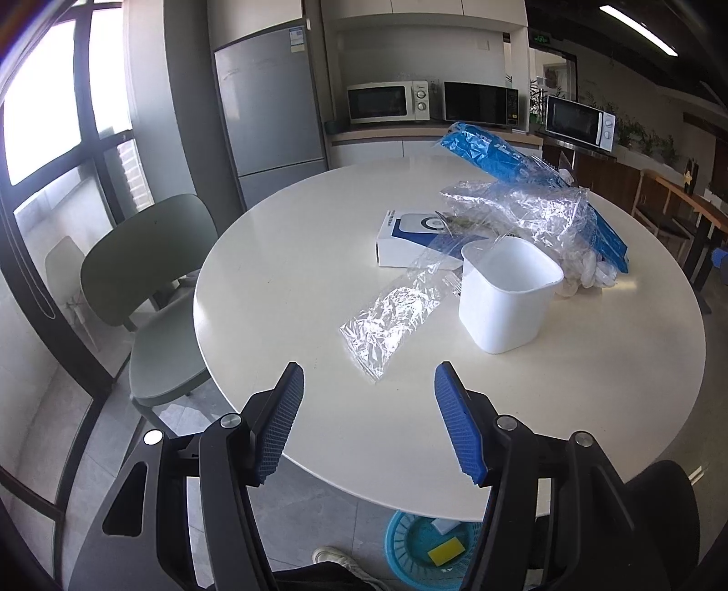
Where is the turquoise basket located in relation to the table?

The turquoise basket is on the floor beneath the edge of the table.

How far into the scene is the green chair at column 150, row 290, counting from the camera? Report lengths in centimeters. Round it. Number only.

71

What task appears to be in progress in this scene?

A two-fingered gripper appears to be approaching the items on the table, possibly to pick them up or tidy them away.

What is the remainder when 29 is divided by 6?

Five

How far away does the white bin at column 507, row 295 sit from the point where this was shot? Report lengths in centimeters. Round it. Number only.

14

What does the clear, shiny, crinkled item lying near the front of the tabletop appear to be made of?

It appears to be made of thin transparent plastic.

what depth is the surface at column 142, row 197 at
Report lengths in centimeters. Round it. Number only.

119

